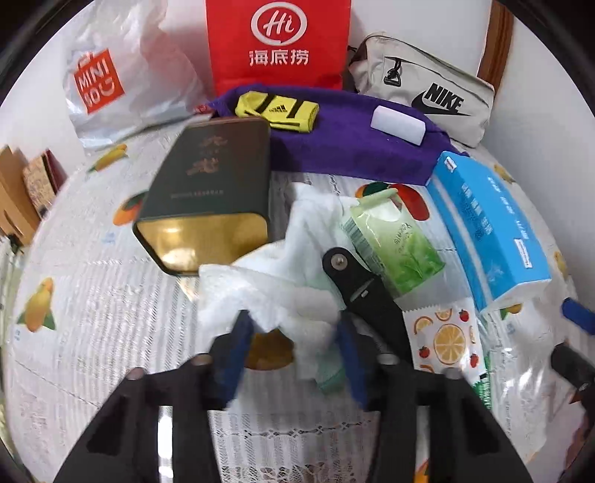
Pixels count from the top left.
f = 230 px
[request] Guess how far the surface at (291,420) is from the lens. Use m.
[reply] Around 0.105 m.
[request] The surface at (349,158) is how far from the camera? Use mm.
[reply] Roughly 204 mm from the viewpoint.
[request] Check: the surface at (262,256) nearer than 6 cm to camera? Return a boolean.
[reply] false
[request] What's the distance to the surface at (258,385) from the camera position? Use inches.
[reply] I'd say 4.5 in.
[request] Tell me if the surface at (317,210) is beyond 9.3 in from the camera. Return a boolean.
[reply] false
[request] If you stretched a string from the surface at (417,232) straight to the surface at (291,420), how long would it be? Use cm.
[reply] Looks like 15.0 cm.
